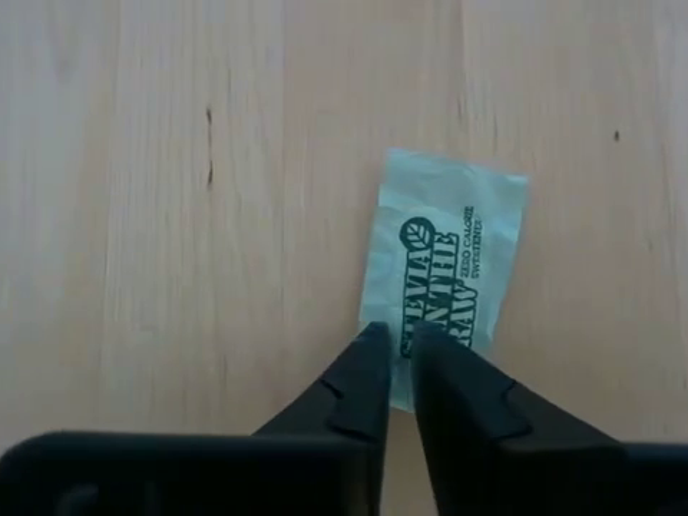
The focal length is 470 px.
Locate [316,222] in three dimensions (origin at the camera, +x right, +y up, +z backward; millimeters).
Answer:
(-7, 9, -120)

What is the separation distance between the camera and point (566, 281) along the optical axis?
11.4 cm

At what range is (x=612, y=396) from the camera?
0.11 m

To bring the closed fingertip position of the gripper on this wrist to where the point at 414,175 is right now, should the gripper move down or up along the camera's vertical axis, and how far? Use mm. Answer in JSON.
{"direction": "up", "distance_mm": 40}

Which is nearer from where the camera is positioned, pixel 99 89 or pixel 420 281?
pixel 420 281

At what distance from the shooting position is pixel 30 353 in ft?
0.39

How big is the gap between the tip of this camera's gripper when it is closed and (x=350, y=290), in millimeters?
17

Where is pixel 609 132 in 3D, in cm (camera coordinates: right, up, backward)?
(6.8, 3.2, -11.9)

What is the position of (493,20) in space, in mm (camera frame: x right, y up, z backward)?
(40, 64, -125)

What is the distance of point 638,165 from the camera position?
11.7 cm

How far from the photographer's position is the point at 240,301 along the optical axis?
0.12 metres

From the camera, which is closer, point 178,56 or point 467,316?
point 467,316

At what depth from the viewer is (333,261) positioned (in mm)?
118

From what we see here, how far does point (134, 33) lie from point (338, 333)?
0.10m

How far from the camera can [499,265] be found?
0.11 meters

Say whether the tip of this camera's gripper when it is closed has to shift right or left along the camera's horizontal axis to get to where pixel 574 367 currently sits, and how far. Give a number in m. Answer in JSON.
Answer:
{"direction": "right", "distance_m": 0.046}

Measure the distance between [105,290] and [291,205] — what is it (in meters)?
0.05

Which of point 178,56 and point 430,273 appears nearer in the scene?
point 430,273

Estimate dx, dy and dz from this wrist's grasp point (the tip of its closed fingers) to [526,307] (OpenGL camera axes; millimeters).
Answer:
(35, 8, -5)

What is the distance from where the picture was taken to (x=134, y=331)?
0.12 metres

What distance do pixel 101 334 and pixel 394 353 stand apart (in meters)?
0.08

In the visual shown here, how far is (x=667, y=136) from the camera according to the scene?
0.12 metres

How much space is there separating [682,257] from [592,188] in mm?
27

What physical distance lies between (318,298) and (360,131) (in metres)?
0.04

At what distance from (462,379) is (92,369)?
3.75 inches
